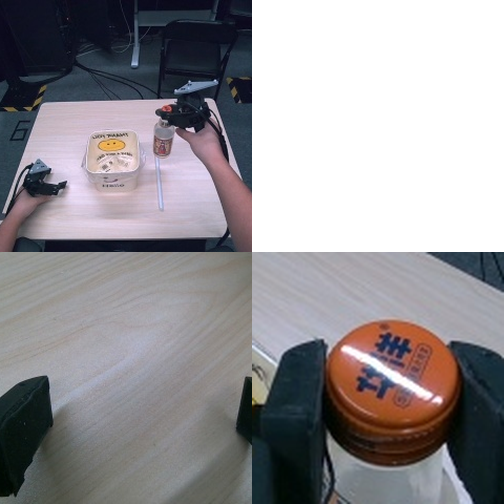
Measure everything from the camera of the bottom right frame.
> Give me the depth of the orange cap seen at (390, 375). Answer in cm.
8.9 cm
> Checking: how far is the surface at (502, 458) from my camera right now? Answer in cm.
7.7 cm
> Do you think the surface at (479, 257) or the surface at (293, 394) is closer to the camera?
the surface at (293, 394)
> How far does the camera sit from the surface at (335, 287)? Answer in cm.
50.7 cm
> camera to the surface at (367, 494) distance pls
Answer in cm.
9.7 cm
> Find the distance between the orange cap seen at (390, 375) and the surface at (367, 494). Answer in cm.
2.6 cm
